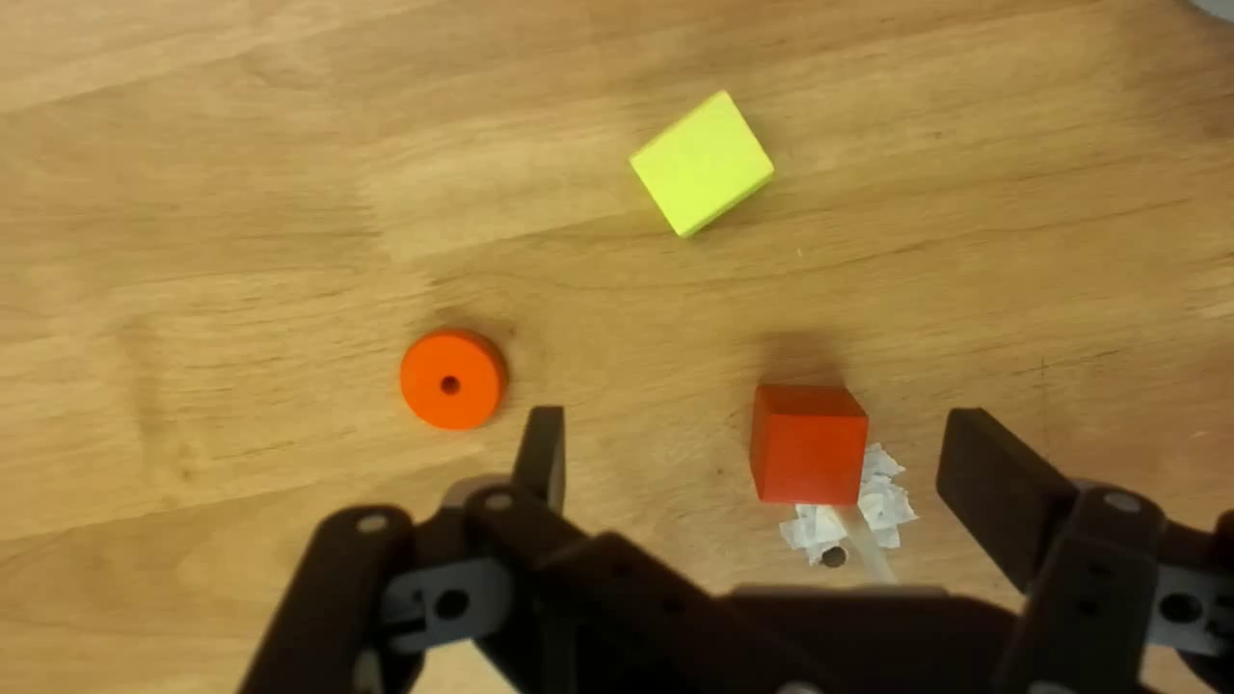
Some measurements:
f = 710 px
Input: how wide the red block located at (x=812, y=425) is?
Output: About 36 mm.
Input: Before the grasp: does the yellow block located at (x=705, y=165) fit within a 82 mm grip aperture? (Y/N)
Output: Y.
